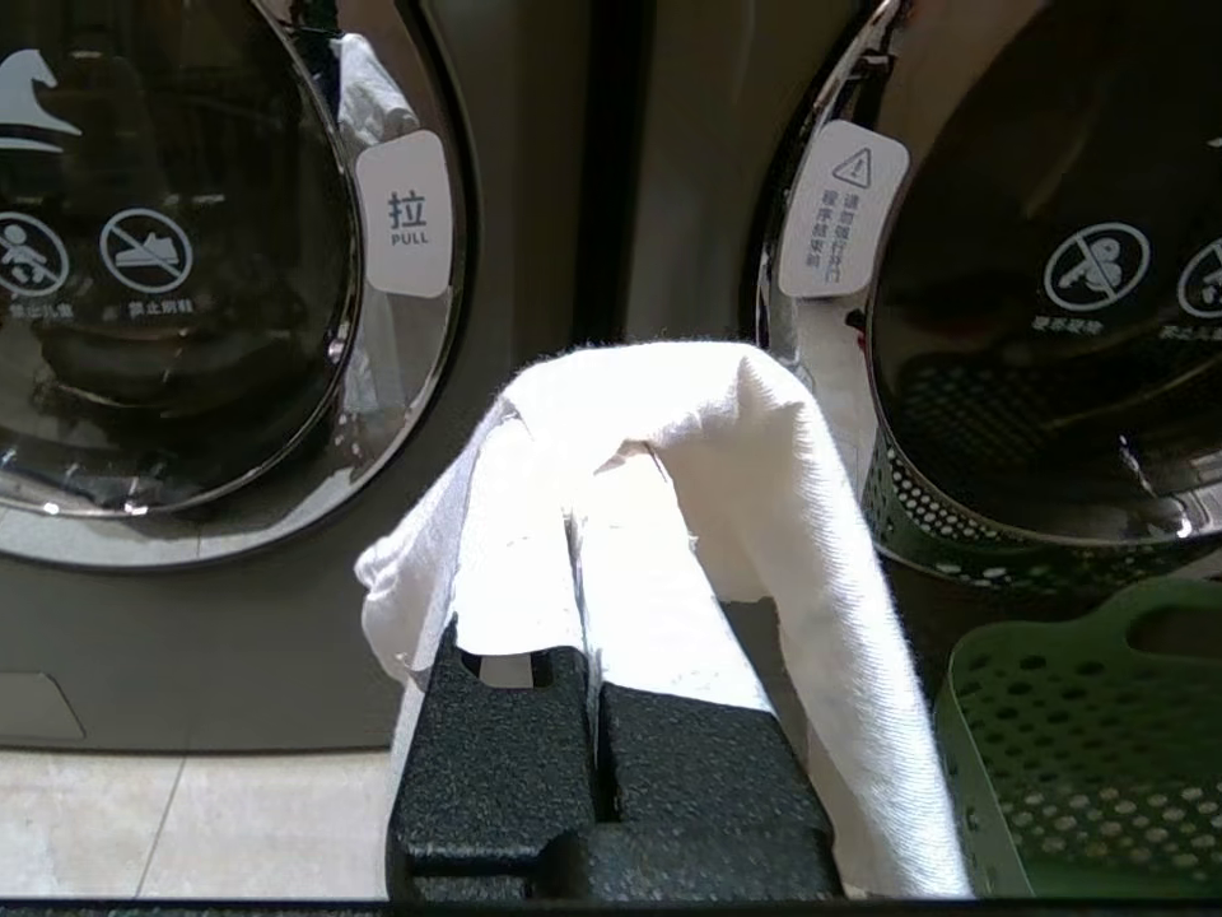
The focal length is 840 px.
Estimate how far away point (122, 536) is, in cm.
63.3
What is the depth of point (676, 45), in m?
0.433
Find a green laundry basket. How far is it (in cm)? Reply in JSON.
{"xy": [1123, 749], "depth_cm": 65.7}
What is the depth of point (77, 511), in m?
0.613
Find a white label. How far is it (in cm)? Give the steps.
Pixel: (857, 163)
Endpoints: (810, 297), (866, 131)
Size in pixels = √((866 - 810)² + (297 - 131)²) = 175 px
Physical size ≈ 9.3 cm
Depth = focal length · physical size / size in pixels = 840 · 9.3 / 175 = 44.6 cm
